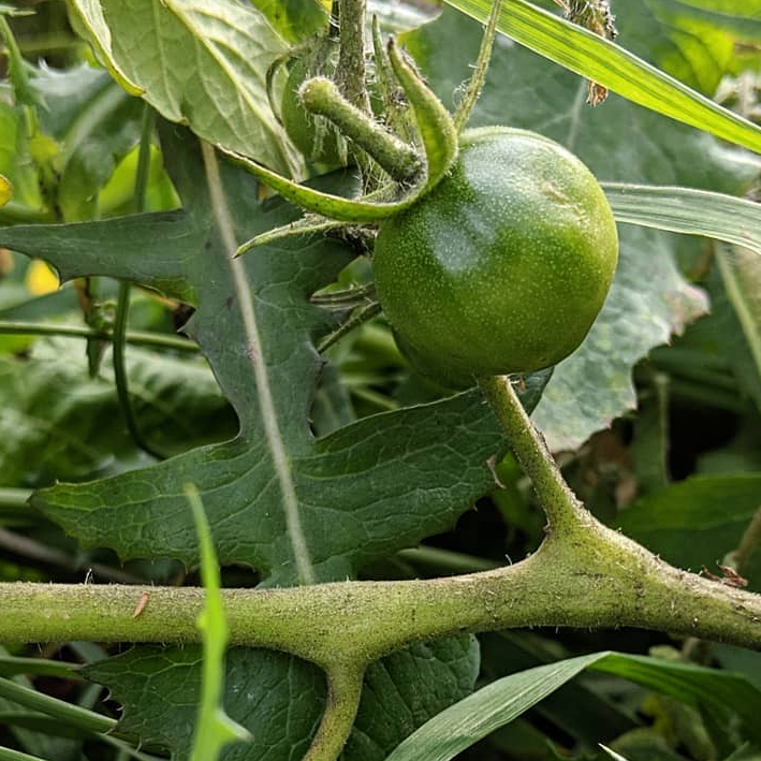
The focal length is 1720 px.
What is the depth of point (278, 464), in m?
0.284
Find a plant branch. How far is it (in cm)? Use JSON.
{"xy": [319, 750], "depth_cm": 24.9}
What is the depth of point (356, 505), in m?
0.277
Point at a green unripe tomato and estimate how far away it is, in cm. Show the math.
Pixel: (498, 259)
Opposite edges: (420, 368), (575, 157)
Size in pixels = sqrt((575 - 420)^2 + (368 - 157)^2) = 262 px
Physical size ≈ 3.6 cm
Depth = focal length * physical size / size in pixels = 1720 * 3.6 / 262 = 23.6 cm
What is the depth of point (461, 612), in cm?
25.1
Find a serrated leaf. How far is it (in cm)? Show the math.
Pixel: (268, 415)
Opposite edges: (130, 220), (380, 554)
Size in pixels = sqrt((380 - 130)^2 + (554 - 220)^2) = 417 px
Physical size ≈ 6.8 cm
Depth = focal length * physical size / size in pixels = 1720 * 6.8 / 417 = 28.0 cm
